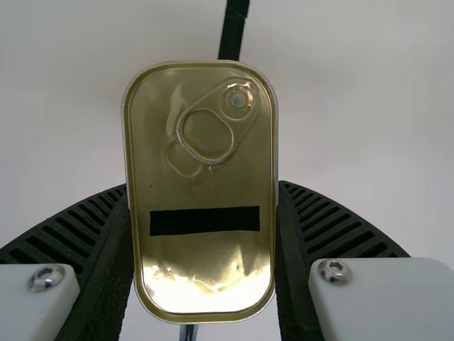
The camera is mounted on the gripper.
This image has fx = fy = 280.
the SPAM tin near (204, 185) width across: 55 mm
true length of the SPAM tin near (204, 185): 97 mm
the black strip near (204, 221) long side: 41 mm
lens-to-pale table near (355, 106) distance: 252 mm
